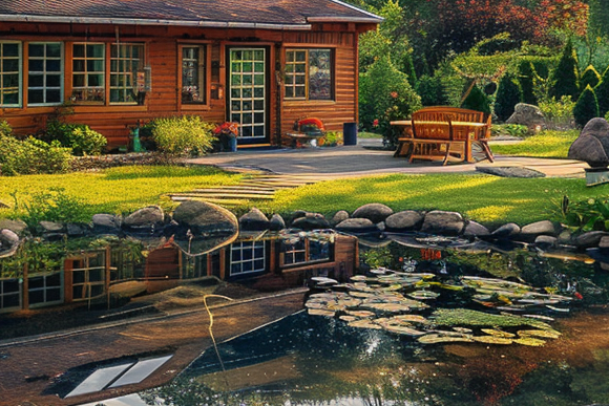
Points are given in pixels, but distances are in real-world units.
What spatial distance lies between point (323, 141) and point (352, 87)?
5.67 feet

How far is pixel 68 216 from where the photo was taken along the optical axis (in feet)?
33.6

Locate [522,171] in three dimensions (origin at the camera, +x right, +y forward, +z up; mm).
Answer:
(3301, 14408, 525)

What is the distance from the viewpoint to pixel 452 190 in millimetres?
12757

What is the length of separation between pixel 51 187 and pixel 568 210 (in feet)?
21.6

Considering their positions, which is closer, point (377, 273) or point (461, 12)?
point (377, 273)

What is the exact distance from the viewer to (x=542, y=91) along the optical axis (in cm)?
2771

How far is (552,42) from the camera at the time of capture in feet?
95.0

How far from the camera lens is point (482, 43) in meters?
28.1

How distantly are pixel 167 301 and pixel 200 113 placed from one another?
1087 centimetres

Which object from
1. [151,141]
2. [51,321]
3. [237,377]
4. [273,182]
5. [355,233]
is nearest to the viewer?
[237,377]

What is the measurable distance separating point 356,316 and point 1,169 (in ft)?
28.1

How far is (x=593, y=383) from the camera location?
579 cm

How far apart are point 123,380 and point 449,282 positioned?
3.90 meters

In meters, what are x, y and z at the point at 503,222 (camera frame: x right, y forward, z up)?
(2.29, 11.01, -0.21)

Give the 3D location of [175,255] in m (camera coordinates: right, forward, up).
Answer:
(-1.38, 9.43, -0.56)

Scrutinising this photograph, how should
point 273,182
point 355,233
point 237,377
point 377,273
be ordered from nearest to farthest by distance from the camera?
1. point 237,377
2. point 377,273
3. point 355,233
4. point 273,182

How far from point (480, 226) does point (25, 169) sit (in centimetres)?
732

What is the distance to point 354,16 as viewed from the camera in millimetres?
19800

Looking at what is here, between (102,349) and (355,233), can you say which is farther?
(355,233)

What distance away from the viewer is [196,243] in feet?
33.2

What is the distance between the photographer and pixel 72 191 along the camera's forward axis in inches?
477

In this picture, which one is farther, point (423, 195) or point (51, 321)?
point (423, 195)
